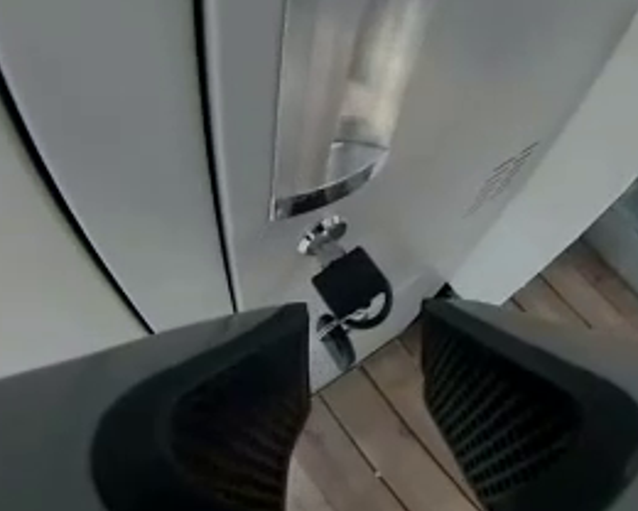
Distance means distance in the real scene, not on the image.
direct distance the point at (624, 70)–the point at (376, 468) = 62.4 cm
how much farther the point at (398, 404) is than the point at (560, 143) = 37.8 cm
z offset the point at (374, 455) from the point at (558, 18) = 48.5 cm
